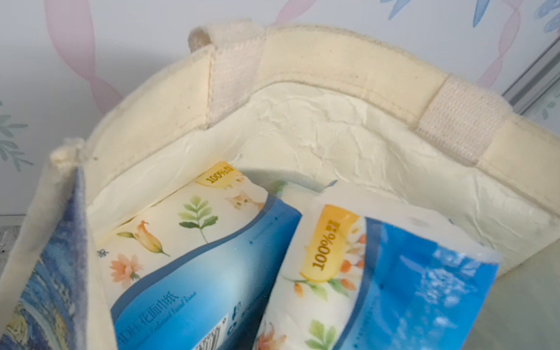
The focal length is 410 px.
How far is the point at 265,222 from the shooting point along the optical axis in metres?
0.210

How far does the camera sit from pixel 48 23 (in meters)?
0.294

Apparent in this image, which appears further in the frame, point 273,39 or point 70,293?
point 273,39

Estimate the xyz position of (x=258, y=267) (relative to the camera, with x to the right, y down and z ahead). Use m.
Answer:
(-0.011, 0.042, 0.198)

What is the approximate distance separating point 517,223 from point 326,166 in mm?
110

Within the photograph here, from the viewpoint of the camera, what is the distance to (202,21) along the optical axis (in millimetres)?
366

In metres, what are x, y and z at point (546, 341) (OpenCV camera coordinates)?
(0.148, 0.092, 0.269)

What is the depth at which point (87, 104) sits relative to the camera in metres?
0.352

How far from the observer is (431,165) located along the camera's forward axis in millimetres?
278

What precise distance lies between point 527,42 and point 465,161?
1.408 feet

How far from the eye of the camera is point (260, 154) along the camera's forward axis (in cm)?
26.6

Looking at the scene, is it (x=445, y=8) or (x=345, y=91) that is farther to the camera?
(x=445, y=8)

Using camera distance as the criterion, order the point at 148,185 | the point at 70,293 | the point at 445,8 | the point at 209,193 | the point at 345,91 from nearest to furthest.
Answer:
the point at 70,293
the point at 148,185
the point at 209,193
the point at 345,91
the point at 445,8

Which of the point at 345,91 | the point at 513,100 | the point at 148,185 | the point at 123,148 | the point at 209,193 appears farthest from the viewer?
the point at 513,100

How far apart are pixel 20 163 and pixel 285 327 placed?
1.022ft

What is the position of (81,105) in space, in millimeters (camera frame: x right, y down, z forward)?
(-179, -60, 348)

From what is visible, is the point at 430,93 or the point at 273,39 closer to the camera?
the point at 273,39

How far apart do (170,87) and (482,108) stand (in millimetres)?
176

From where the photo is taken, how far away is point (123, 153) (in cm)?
16.9

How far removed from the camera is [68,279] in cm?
11.4

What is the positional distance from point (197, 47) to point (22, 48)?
0.621 ft

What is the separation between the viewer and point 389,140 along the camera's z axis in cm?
27.5

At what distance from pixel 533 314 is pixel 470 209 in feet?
0.219
